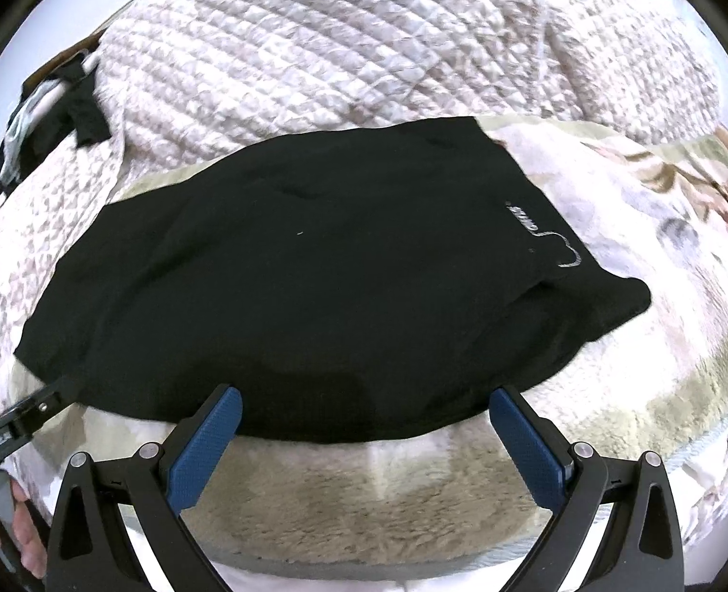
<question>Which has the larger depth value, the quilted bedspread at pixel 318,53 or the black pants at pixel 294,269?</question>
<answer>The farther one is the quilted bedspread.</answer>
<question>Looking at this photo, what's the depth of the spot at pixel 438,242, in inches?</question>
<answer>It's about 7.3 in away.</answer>
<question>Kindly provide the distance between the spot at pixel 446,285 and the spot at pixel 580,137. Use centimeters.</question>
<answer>My estimate is 41.0 cm.</answer>
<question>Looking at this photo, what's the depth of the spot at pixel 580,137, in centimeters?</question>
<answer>About 31.6 cm from the camera.</answer>
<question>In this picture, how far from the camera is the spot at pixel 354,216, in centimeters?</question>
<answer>The camera is 21.7 cm from the spot at pixel 354,216.</answer>
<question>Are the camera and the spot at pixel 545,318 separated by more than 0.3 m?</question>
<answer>No</answer>
